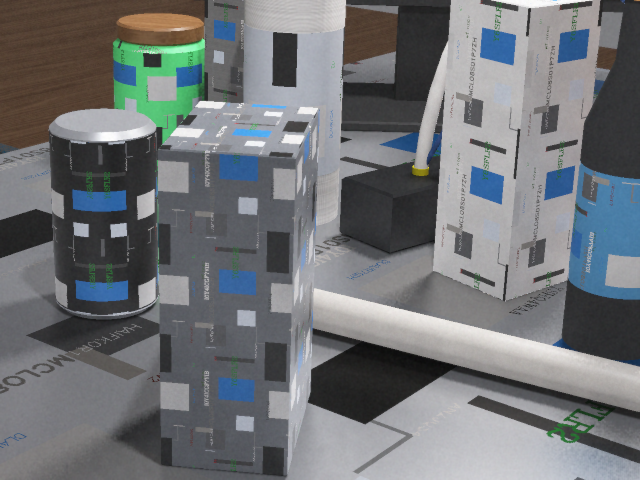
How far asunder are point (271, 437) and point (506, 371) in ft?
0.558

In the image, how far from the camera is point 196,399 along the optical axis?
631 millimetres

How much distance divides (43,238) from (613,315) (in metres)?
0.421

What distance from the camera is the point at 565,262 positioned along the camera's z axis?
0.893 meters

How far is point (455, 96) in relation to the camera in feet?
2.820

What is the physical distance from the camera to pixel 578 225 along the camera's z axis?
775mm

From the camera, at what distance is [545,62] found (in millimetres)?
818

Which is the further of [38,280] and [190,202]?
[38,280]

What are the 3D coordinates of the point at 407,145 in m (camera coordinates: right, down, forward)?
(0.083, -0.089, 1.216)

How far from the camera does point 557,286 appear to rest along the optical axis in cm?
89.1

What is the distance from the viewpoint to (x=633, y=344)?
77.8cm

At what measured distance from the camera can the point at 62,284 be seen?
81.2cm

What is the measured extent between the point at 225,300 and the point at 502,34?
1.003ft

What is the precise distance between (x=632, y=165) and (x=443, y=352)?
0.154m

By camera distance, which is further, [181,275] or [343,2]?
[343,2]

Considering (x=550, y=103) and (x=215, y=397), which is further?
(x=550, y=103)

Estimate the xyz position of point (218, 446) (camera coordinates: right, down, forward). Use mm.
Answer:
(-50, 102, 638)
